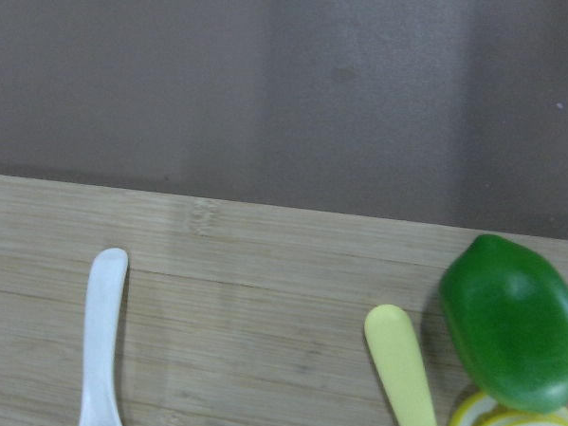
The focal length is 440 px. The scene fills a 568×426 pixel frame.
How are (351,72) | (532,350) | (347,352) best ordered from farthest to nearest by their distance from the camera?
(351,72) > (347,352) > (532,350)

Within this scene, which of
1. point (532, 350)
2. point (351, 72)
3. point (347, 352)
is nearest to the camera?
point (532, 350)

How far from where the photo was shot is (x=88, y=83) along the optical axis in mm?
258

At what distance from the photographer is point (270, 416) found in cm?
21.6

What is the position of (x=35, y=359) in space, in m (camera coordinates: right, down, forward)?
(-0.134, 0.079, 0.236)

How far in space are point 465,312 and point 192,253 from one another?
13.2 cm

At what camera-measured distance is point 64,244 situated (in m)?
0.237

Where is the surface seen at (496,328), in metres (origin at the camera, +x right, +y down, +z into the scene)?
(0.079, 0.043, 0.162)

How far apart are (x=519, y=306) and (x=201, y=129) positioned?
17.8 cm

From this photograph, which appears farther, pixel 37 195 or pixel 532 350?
pixel 37 195

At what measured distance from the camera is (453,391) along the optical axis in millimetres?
203

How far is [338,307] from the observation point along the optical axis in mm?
214

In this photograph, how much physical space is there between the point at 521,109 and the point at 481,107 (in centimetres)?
1.9

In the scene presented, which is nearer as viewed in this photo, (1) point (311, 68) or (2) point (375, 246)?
(2) point (375, 246)

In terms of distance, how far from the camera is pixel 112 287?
22.0cm

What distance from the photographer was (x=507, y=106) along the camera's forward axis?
0.223 meters

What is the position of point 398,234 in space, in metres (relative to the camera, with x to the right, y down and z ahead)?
(0.055, 0.011, 0.212)

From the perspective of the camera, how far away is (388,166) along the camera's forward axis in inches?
9.08

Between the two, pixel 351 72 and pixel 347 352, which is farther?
pixel 351 72

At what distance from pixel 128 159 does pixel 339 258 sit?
0.133 m

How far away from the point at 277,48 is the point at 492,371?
0.188 meters

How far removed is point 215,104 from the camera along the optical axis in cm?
24.6

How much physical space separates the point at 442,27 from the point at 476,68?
2.9 cm
